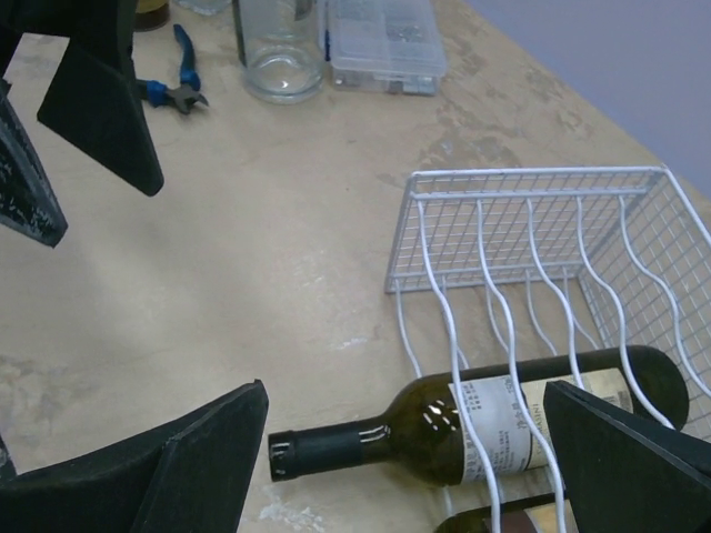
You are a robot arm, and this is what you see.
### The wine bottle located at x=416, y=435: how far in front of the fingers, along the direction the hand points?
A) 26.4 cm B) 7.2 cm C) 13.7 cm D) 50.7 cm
B

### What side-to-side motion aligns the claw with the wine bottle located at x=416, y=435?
right by 0.5 cm

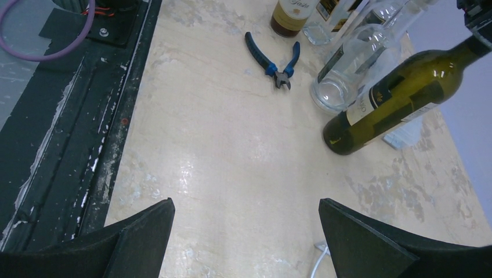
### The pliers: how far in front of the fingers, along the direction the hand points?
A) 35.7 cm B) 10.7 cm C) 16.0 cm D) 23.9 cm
A

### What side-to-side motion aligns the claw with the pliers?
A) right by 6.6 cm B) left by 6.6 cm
A

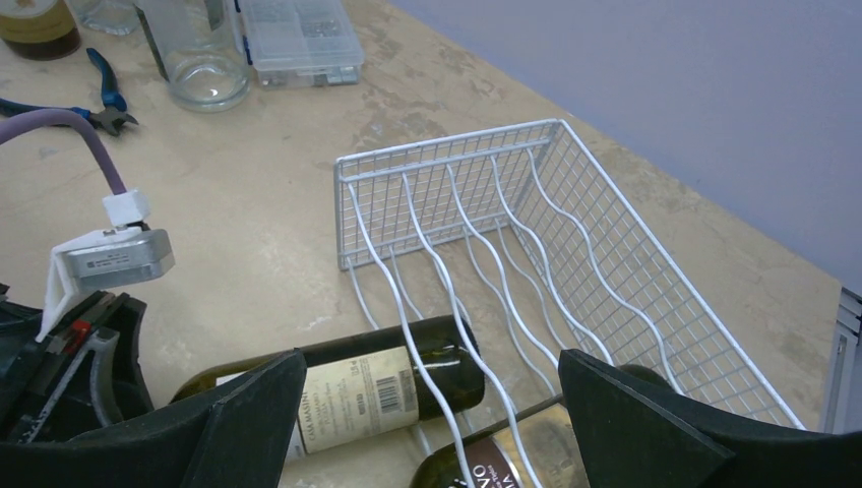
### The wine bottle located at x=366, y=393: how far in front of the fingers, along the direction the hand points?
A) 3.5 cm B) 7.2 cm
B

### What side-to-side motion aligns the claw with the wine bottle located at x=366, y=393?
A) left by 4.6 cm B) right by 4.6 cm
A

